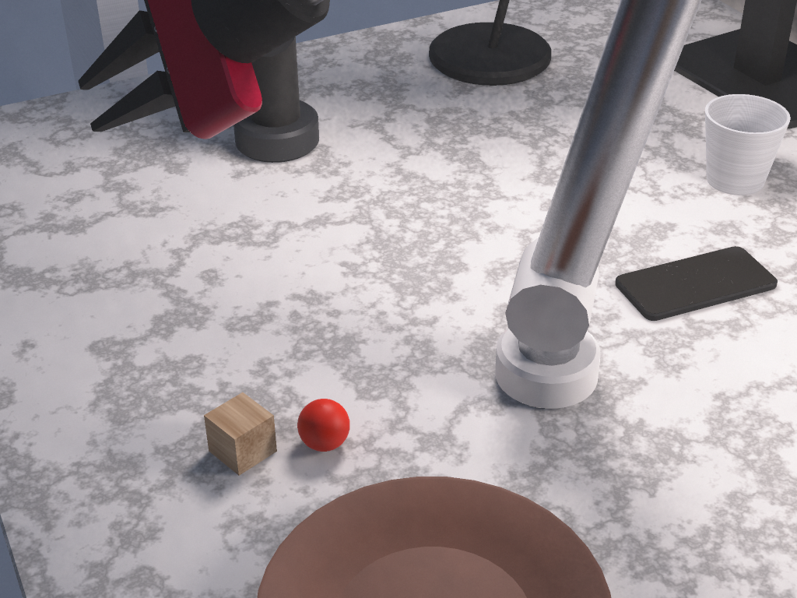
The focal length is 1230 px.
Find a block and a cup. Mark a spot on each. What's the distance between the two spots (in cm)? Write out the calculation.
Block: pixel (240, 433), depth ≈ 94.7 cm
Cup: pixel (739, 150), depth ≈ 124.8 cm
Difference in the image plane ≈ 53.2 cm
Depth difference = 124.8 − 94.7 = 30.1 cm
Total distance = √(difference in the image plane² + depth difference²) = √(53.2² + 30.1²) = 61.1 cm
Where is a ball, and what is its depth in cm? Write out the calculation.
Location: (323, 424)
Edges: (297, 425), (349, 425)
Size in the image = 349 − 297 = 52 px
Actual size ≈ 4.1 cm
Distance from the camera = focal length × actual size ÷ size in the image = 1230 × 4.1 ÷ 52 = 97.0 cm
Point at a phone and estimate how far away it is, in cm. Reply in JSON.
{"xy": [695, 283], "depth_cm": 115.1}
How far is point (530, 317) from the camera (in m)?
0.977
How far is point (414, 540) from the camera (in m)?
0.902
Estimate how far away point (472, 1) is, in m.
3.670
